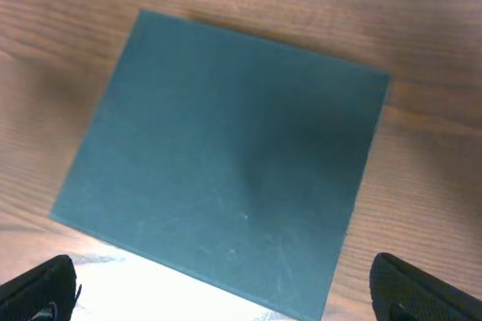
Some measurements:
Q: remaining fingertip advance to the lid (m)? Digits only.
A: 0.131
